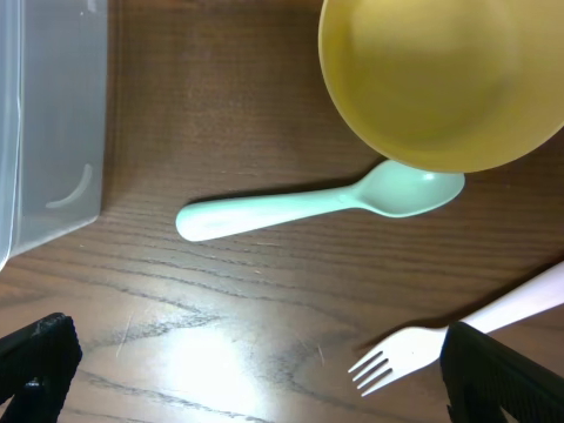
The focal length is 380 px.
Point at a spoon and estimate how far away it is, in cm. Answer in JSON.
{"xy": [400, 192], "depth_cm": 20.8}
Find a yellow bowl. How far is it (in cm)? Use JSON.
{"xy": [460, 76], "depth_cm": 20.5}
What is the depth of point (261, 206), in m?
0.220
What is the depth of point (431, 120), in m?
0.208
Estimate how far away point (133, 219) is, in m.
0.233
